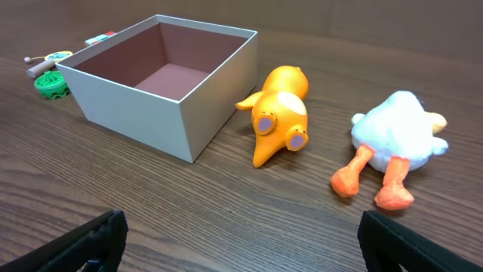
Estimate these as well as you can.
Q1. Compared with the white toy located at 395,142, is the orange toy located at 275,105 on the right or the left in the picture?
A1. Left

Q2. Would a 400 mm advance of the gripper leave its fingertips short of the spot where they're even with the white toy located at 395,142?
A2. No

